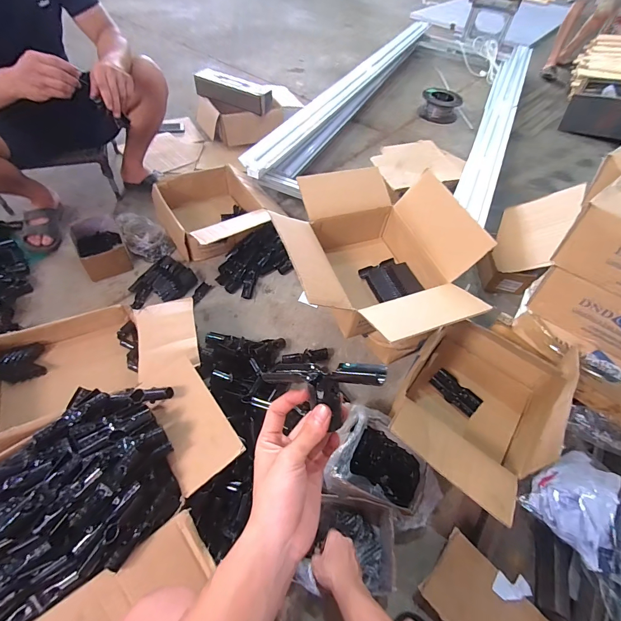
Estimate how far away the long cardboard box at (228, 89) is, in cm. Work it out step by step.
Edges: (194, 80), (272, 104)
Actual size ~ 39.5 cm
Size in the image = sqrt((272 - 194)**2 + (104 - 80)**2) = 82 px
Focal length ~ 340 px
Distance from the camera = focal length * actual size / size in the image = 340 * 39.5 / 82 = 163.8 cm
